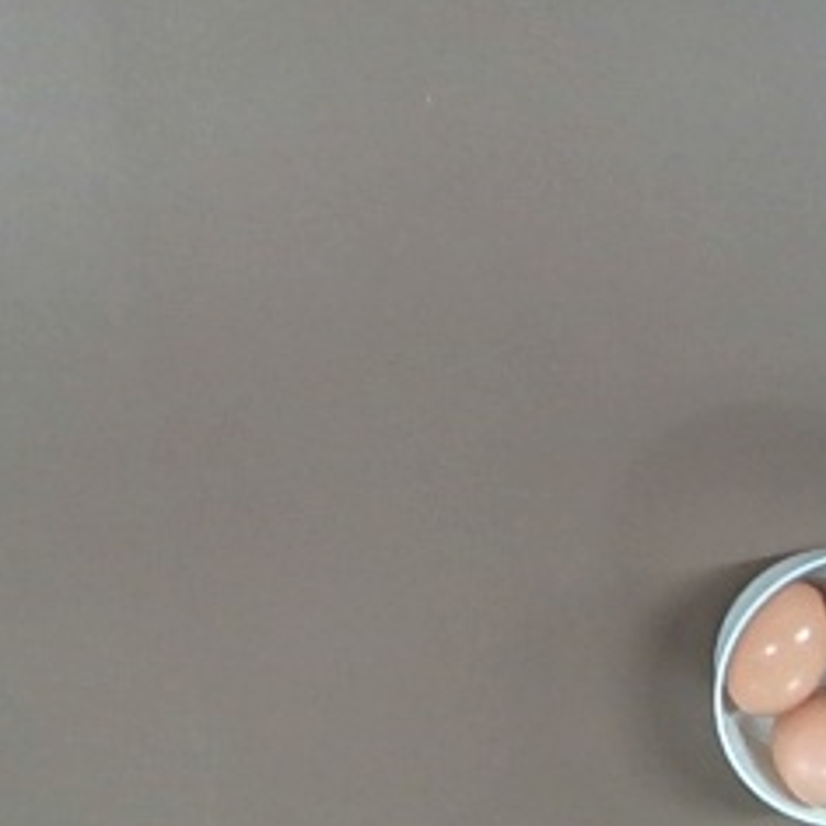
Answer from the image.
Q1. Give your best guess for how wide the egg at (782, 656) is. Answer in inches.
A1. Maybe 1.5 in.

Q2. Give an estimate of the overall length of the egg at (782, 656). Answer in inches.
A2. Somewhere around 2.2 in.

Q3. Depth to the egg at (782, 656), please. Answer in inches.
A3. 21.2 in.

